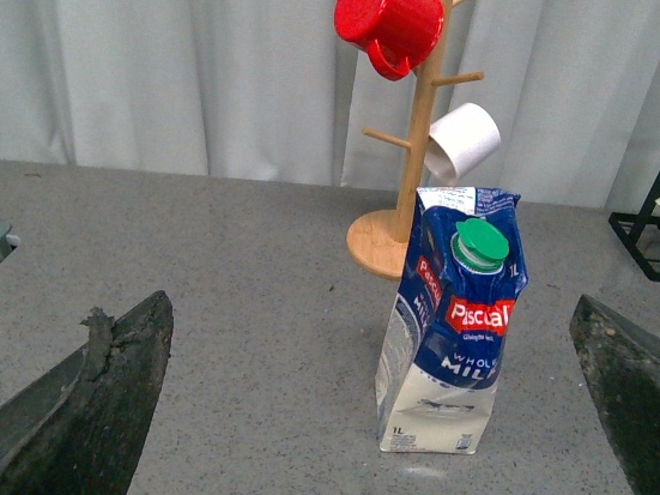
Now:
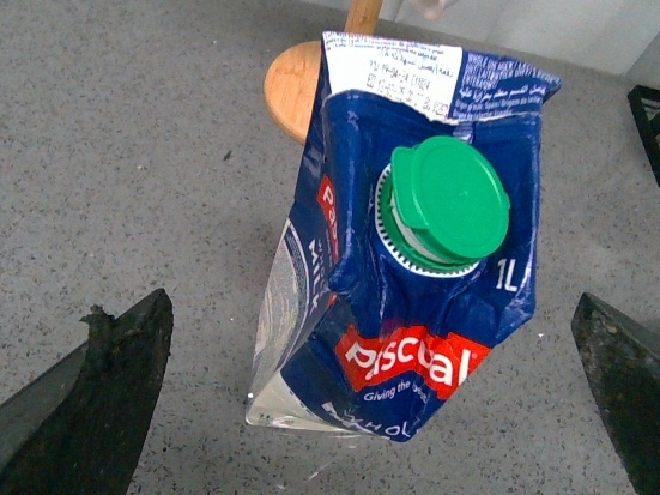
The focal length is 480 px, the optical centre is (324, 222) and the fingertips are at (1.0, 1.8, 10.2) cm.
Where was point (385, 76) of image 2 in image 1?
[445, 200]
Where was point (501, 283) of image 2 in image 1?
[512, 274]
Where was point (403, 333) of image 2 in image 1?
[475, 307]
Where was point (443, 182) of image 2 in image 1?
[478, 232]
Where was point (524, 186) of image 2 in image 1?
[513, 236]
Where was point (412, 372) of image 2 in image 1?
[483, 330]
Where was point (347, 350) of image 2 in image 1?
[452, 311]
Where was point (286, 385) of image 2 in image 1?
[418, 367]
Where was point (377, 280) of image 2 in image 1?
[459, 277]
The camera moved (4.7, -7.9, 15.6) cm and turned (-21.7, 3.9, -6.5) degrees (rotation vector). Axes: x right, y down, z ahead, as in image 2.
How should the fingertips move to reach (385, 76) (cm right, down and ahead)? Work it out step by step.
Same point in image 1: (445, 200)
Lens distortion: small
Without the rotation = (445, 200) rotated by (21.7, -3.9, 6.5) degrees = (432, 21)
Shift in y = 21 - 76 = -55 px
Pixels from centre = 21 - 222 = -201 px
Depth = (focal length * move down - pixels from centre * move ahead) / shift = (480 * (-7.9) - (-201) * 15.6) / (-55) = (-3792 - (-3135.6)) / (-55) = -656.4 / (-55) = 11.9 cm
Right of the camera = (x - centre x) * depth / focal length = (385 - 324) * 11.9 / 480 = 1.5 cm
Down from the camera = (y - centre y) * depth / focal length = (76 - 222) * 11.9 / 480 = -3.6 cm
Offset = (right, down, depth) - fingertips = (1.5, -3.6, 11.9) - (1.0, 1.8, 10.2) = (0.5, -5.4, 1.7) cm
Would the fingertips close on that exact spot? no
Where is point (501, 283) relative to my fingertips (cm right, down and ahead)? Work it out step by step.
Same point in image 1: (512, 274)
Lens distortion: small
Without the rotation = (512, 274) rotated by (21.7, -3.9, 6.5) degrees = (482, 110)
Shift in y = 110 - 283 = -173 px
Pixels from centre = 110 - 222 = -112 px
Depth = (focal length * move down - pixels from centre * move ahead) / shift = (480 * (-7.9) - (-112) * 15.6) / (-173) = (-3792 - (-1747.2)) / (-173) = -2044.8 / (-173) = 11.8 cm
Right of the camera = (x - centre x) * depth / focal length = (501 - 324) * 11.8 / 480 = 4.4 cm
Down from the camera = (y - centre y) * depth / focal length = (283 - 222) * 11.8 / 480 = 1.5 cm
Offset = (right, down, depth) - fingertips = (4.4, 1.5, 11.8) - (1.0, 1.8, 10.2) = (3.4, -0.3, 1.6) cm
Would the fingertips close on that exact spot? no
